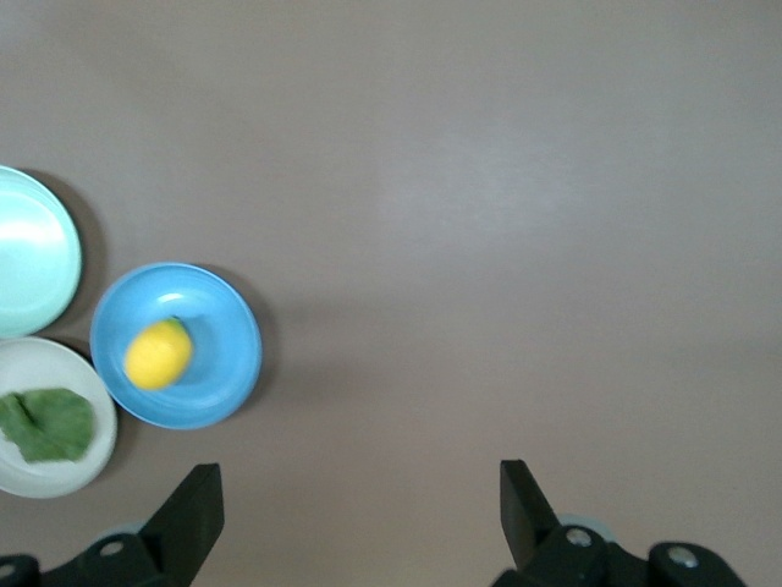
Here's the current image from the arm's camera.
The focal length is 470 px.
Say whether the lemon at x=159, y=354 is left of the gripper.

yes

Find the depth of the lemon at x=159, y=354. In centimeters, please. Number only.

50.9

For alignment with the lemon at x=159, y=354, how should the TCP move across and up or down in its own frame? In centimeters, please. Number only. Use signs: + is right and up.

(-24.0, -4.4)

